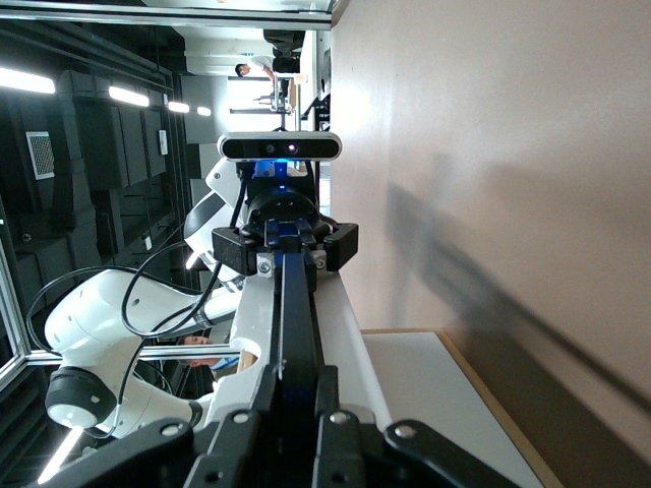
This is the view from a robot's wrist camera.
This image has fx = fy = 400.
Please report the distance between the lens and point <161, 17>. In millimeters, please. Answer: 1175 mm.
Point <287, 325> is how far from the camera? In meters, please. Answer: 0.172 m.
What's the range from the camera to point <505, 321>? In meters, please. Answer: 0.332 m.
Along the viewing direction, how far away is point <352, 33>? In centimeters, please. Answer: 96.3 cm.
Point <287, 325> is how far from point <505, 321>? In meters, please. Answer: 0.233 m.
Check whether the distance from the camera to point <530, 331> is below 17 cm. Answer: No.
